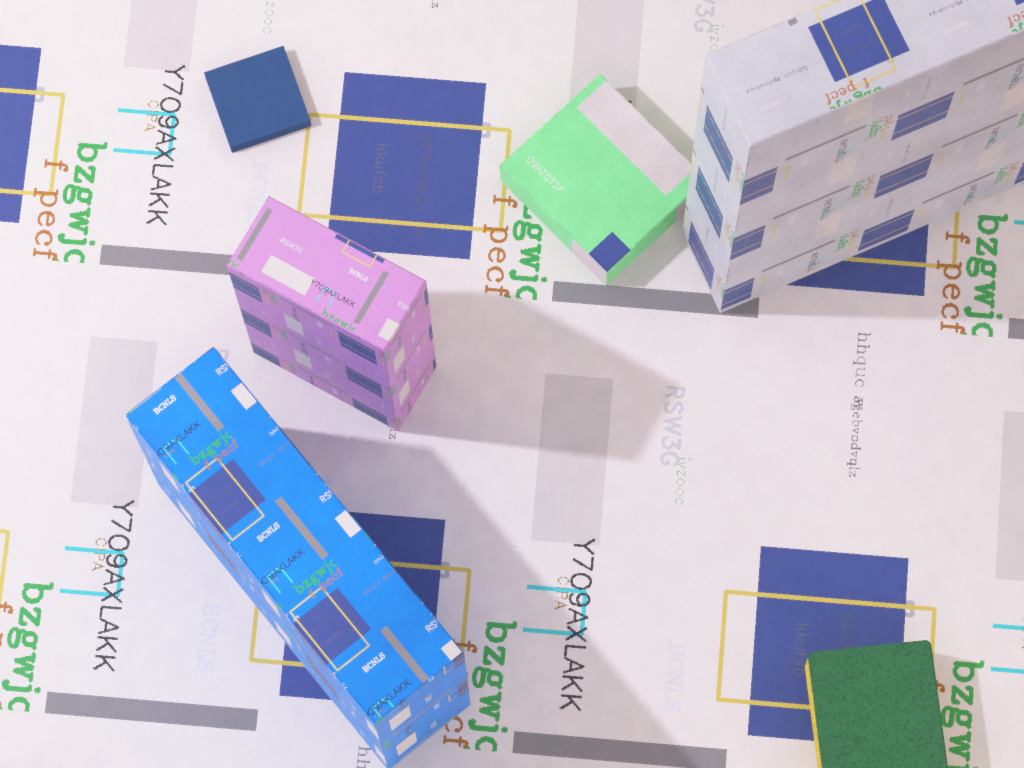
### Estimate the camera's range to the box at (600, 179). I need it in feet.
6.2

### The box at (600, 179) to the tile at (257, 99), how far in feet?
0.7

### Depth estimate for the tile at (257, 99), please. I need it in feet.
6.4

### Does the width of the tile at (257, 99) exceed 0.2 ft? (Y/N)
N

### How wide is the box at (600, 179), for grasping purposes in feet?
0.3

